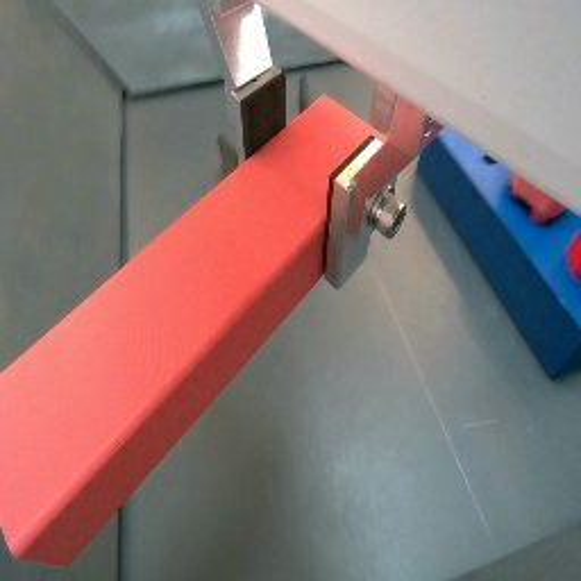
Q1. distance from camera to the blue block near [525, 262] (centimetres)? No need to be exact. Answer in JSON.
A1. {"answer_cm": 31}

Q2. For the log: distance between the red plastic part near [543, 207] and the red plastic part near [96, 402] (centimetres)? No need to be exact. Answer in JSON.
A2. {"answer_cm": 36}

